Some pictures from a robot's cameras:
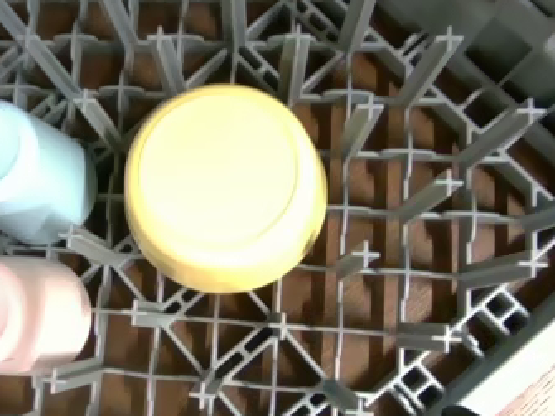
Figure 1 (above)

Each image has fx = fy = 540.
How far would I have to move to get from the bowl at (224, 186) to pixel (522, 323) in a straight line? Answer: 201 mm
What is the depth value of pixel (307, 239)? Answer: 294 mm
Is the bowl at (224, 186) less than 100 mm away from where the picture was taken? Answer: no
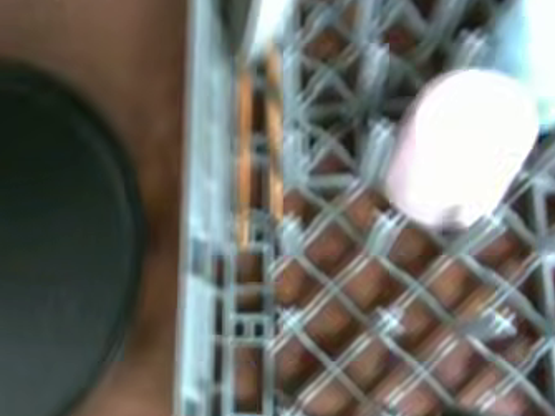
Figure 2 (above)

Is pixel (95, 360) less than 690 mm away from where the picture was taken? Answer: yes
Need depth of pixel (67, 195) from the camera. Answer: 425 mm
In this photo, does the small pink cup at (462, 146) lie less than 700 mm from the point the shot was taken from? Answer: yes
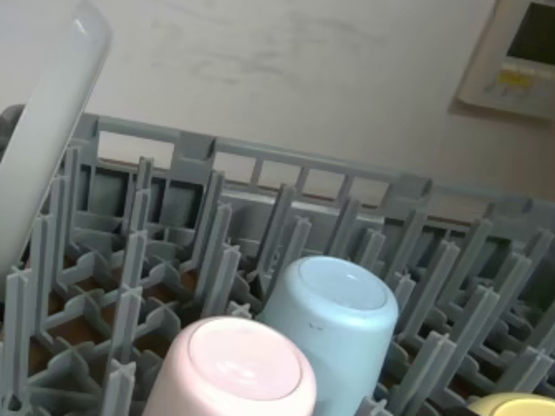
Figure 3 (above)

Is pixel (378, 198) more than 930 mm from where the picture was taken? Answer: no
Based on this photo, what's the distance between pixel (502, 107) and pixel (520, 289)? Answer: 258 mm
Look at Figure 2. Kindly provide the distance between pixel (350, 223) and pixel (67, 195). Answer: 226 mm
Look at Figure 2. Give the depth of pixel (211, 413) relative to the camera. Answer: 325 mm
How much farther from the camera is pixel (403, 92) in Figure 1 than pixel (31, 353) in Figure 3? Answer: 73 mm
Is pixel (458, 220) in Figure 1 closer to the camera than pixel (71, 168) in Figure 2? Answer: yes
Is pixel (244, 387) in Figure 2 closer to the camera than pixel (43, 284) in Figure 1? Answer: no
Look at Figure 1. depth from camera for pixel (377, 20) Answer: 397 mm
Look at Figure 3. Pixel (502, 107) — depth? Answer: 663 mm
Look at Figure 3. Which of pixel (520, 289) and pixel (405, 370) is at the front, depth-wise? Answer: pixel (405, 370)
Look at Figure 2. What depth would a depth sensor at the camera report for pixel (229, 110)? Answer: 396 mm
